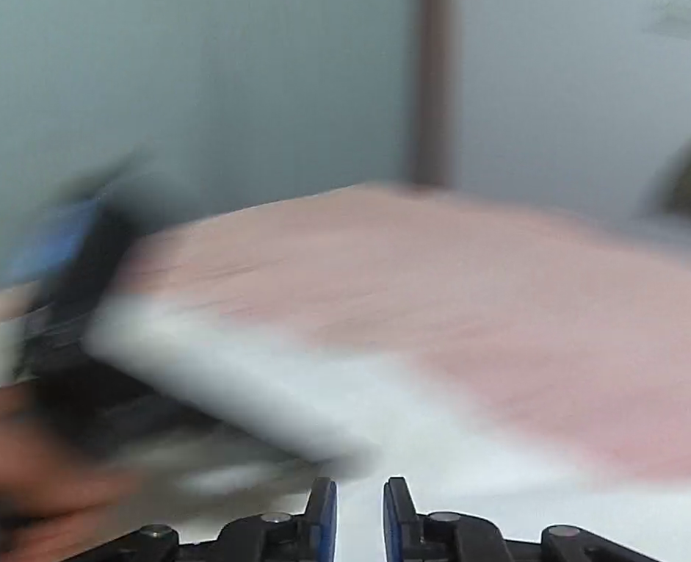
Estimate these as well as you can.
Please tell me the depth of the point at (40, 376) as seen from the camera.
That's 19.2 cm.

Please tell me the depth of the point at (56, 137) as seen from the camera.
That's 94.4 cm.

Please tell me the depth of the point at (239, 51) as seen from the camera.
That's 122.9 cm.

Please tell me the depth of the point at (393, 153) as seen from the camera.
That's 175.8 cm.

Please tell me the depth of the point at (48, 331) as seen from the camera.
That's 19.1 cm.

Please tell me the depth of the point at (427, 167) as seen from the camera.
That's 185.7 cm.

